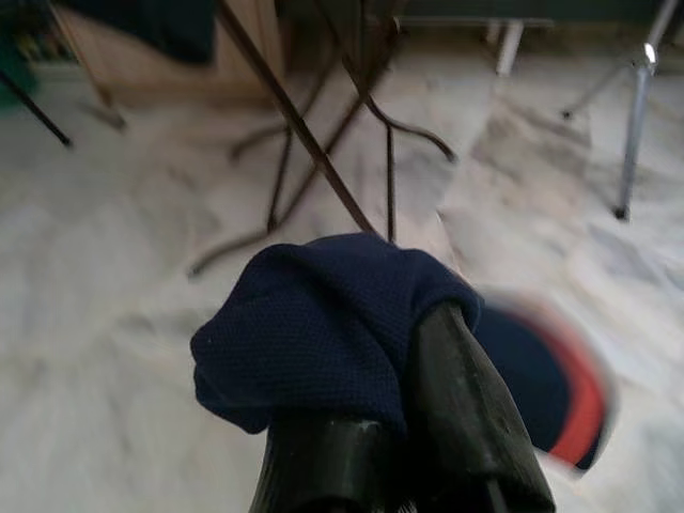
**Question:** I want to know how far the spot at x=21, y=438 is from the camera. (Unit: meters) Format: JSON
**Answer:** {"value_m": 0.763}

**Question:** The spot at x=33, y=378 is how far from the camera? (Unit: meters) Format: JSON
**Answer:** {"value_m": 0.815}

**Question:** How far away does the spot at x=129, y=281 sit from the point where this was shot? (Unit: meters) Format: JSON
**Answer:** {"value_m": 0.927}

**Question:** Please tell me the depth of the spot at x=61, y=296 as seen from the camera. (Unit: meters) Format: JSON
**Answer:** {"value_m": 0.906}

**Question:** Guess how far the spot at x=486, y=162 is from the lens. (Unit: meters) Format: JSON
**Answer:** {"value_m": 1.176}

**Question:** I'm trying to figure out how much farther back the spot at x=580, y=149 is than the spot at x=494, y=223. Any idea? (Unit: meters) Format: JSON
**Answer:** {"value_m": 0.178}

